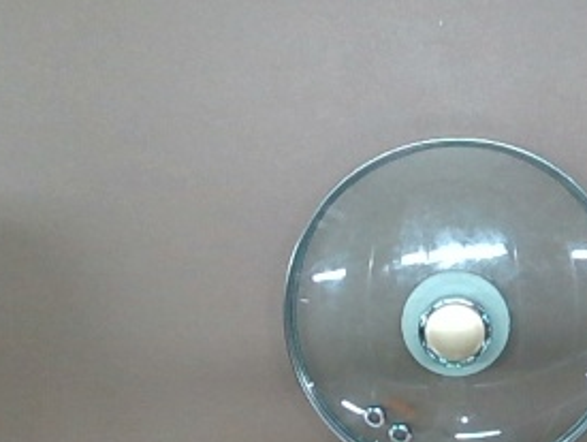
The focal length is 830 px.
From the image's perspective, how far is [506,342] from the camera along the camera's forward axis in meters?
0.56

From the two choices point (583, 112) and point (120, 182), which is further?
point (120, 182)

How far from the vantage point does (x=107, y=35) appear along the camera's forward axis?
59.6 cm

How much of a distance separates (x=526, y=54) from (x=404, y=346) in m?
0.21

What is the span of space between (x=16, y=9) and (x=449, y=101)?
0.990 feet

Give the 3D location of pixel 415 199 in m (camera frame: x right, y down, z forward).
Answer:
(0.084, -0.015, 0.563)

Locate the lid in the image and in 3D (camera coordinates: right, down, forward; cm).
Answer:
[457, 308], at (11.0, 5.8, 54.2)

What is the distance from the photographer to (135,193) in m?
0.60

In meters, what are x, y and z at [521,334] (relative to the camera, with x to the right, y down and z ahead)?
(0.158, 0.078, 0.554)

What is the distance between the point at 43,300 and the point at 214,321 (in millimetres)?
124

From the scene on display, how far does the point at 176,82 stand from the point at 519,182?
0.24 metres

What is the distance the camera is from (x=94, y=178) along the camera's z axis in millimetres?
607

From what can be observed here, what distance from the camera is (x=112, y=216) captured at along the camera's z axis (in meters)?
0.61

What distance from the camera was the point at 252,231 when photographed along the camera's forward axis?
23.20 inches

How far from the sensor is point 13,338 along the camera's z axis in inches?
24.75

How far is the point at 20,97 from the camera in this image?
2.008 ft

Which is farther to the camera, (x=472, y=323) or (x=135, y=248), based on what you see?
(x=135, y=248)
